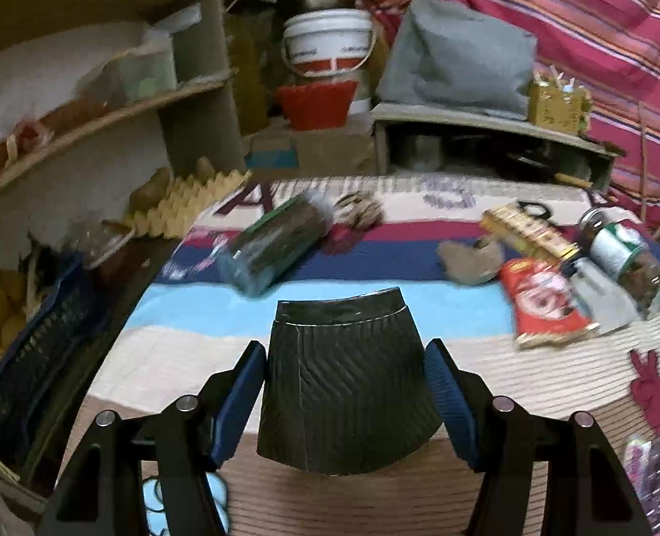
> Can you tell if the spot at pixel (320,478) is more than 0.3 m away from the camera? Write 1 for yes and 0 for no.
0
> If you measured from the camera, would the spot at pixel (512,104) or the spot at pixel (542,398) be closer?
the spot at pixel (542,398)
> how about the spot at pixel (242,124), is it farther than 0.4 m from the camera
Write 1 for yes and 0 for no.
1
> Judging by depth only, is the spot at pixel (527,102) nearer to the viewer than the spot at pixel (379,375)? Write 1 for yes and 0 for no.
0
> how far away is the spot at pixel (466,340) from the camera in this shot
(in m)
around 0.213 m
> In the actual world, the spot at pixel (379,375) is how far from the spot at pixel (527,102)? (in m)
around 0.903 m
